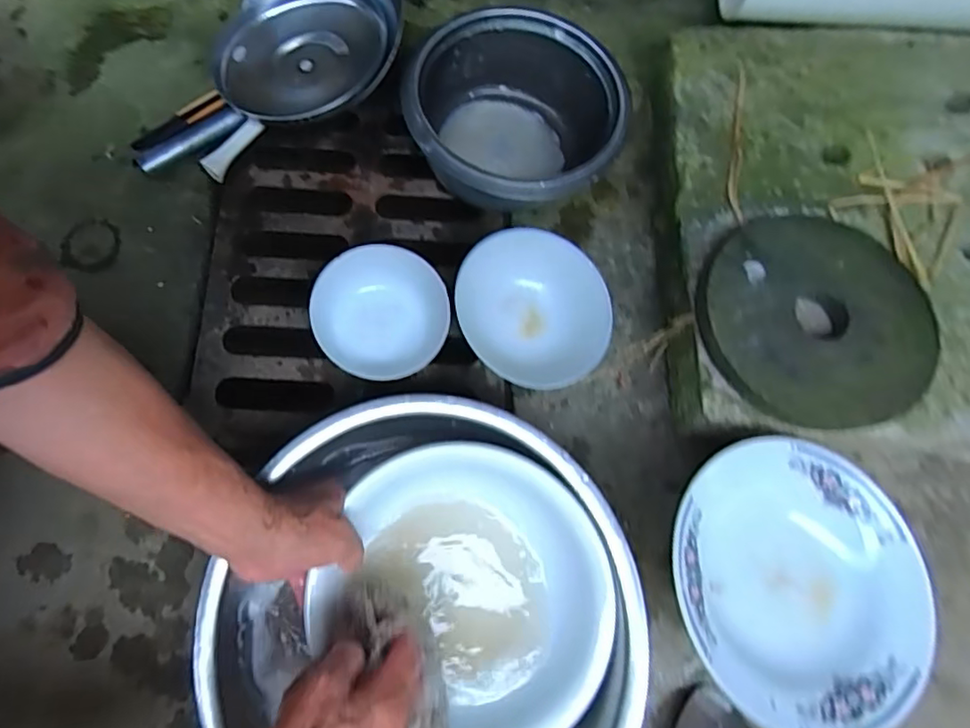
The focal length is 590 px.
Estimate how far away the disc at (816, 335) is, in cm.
52.2
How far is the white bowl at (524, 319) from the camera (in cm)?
56.8
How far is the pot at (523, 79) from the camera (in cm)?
61.2
